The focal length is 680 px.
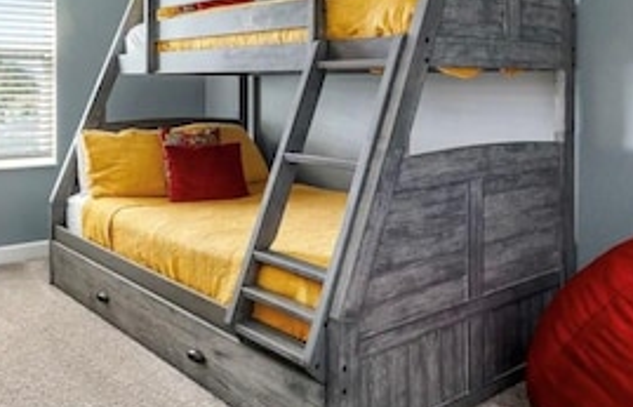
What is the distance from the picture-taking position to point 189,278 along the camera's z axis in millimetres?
2667

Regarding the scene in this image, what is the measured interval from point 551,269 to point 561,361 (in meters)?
0.58

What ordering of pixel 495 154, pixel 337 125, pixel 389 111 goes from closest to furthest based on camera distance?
pixel 389 111
pixel 495 154
pixel 337 125

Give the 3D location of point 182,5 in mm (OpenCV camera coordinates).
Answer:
(-625, -931, 3089)

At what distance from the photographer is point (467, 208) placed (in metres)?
2.47

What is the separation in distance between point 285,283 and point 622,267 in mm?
1004

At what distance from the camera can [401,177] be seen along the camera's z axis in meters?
2.19

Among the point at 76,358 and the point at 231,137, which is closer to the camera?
the point at 76,358

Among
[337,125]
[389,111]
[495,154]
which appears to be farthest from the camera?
[337,125]

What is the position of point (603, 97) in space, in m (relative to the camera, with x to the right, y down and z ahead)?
(1.02, -0.41, 2.79)

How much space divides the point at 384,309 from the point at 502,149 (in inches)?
29.7

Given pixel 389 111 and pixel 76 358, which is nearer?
pixel 389 111

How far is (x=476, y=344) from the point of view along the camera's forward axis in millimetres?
2631

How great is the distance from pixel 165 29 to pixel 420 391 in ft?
6.20

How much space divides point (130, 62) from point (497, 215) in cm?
194

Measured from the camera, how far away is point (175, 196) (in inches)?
135

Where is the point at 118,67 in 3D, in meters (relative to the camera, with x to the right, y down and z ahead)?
(-1.08, -0.75, 3.58)

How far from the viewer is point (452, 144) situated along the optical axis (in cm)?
261

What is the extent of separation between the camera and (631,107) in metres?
2.66

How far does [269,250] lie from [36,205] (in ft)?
7.20

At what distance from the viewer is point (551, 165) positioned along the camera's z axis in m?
2.82

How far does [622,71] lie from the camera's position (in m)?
2.70
